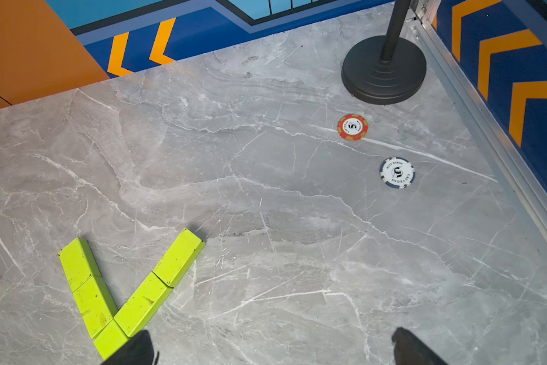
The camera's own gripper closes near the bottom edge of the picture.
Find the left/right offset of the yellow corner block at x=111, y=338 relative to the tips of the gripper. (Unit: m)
left 0.180

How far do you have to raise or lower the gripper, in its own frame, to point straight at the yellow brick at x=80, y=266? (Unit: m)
down 0.112

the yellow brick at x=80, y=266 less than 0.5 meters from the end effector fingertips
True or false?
true

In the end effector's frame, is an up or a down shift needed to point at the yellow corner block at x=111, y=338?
down

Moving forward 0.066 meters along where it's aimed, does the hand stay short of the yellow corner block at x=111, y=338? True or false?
true

